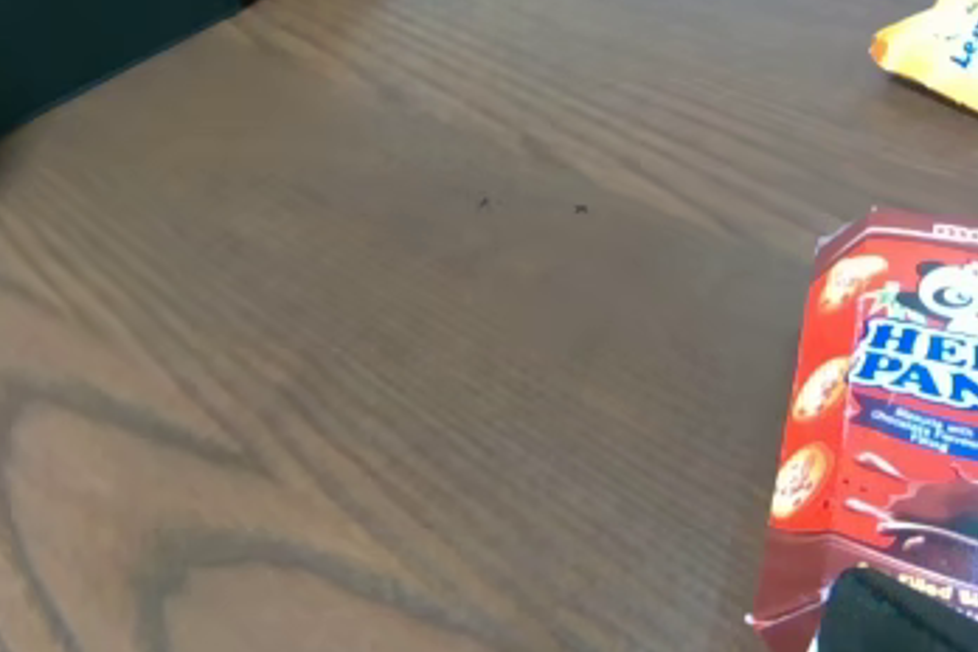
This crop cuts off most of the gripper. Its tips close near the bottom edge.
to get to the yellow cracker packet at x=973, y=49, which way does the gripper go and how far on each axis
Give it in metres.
right 0.245, up 0.016, forward 0.307
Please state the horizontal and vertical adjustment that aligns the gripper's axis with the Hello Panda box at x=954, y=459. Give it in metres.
right 0.137, down 0.048
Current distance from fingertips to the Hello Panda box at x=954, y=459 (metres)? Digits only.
0.180
